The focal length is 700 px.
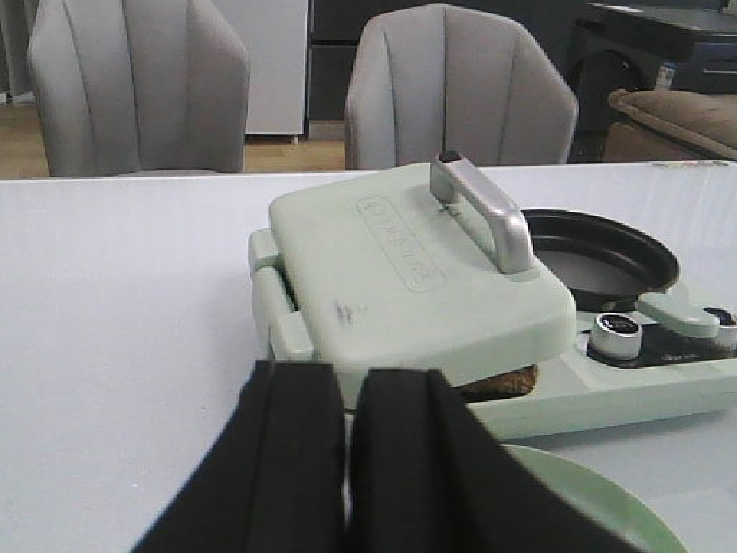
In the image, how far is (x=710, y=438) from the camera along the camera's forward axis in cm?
52.8

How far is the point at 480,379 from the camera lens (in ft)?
1.422

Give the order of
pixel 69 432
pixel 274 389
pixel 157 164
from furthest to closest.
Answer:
1. pixel 157 164
2. pixel 69 432
3. pixel 274 389

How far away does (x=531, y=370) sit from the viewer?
460mm

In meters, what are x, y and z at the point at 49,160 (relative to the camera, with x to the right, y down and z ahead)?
(-0.708, -0.258, 1.559)

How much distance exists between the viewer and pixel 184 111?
1.709m

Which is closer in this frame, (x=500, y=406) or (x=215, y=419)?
(x=500, y=406)

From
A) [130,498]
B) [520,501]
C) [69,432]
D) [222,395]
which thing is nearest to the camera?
[520,501]

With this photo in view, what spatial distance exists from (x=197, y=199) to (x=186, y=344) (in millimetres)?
312

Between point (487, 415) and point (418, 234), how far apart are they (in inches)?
5.68

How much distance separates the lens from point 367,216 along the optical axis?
55.3cm

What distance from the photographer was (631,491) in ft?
1.557

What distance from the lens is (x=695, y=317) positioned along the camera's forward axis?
48.3 cm

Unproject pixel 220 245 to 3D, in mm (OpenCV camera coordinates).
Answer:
(-156, -33, 743)

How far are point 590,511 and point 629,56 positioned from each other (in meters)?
2.005

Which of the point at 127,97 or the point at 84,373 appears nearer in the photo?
the point at 84,373

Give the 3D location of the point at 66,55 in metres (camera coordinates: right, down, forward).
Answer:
(-0.655, -0.480, 1.518)

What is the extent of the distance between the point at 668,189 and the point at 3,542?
91.7cm

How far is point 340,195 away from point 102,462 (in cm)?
27.0

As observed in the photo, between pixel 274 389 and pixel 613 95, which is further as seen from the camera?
pixel 613 95

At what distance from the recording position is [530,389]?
45.8 centimetres

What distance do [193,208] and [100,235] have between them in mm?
117

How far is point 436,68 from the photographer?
1.458 metres
